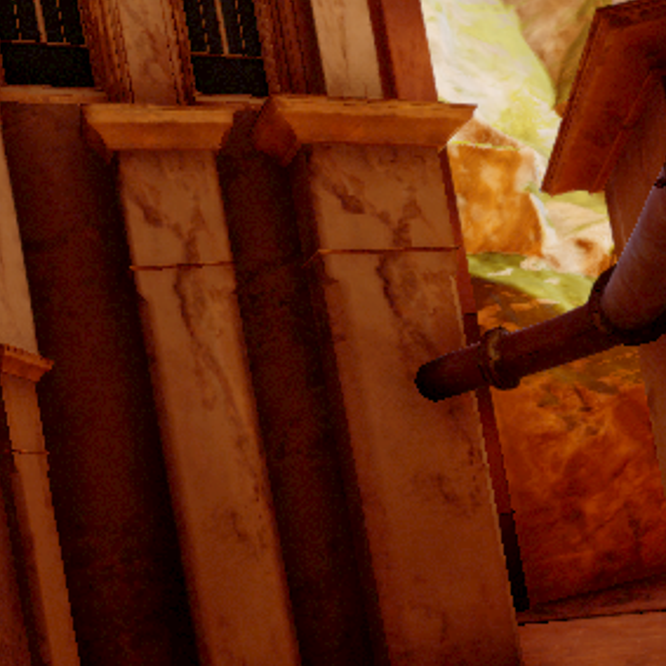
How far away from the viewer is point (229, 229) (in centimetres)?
997

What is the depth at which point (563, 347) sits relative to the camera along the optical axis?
25.7 feet

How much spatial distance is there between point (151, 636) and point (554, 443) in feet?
30.7

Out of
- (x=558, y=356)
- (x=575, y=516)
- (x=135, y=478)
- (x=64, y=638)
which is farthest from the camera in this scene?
(x=575, y=516)

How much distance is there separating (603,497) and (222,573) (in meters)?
9.30

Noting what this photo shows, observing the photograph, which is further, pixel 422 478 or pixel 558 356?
pixel 422 478

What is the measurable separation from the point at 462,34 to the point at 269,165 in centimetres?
1503

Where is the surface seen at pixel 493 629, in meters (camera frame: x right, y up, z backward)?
(2.06, -3.84, -9.10)

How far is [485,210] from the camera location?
19.2m

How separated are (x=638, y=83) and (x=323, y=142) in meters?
4.31

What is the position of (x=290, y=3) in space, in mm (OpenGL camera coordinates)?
(-524, 4145, -10905)

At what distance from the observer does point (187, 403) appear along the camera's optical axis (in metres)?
8.82

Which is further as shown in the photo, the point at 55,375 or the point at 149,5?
the point at 149,5

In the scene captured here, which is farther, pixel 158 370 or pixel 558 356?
pixel 158 370

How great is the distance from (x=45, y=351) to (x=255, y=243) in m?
2.90

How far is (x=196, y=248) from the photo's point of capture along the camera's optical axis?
30.7 feet

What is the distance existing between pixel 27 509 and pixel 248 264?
4304mm

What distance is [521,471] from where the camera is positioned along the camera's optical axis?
14.7 meters

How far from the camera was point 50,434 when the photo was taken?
28.1ft

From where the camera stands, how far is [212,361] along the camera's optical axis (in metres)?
9.04

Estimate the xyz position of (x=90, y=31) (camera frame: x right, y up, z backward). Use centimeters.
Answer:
(-290, 349, -1014)

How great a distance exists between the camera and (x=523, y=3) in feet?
85.6

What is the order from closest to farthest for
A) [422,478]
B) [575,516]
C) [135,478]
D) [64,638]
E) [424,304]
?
1. [64,638]
2. [135,478]
3. [422,478]
4. [424,304]
5. [575,516]
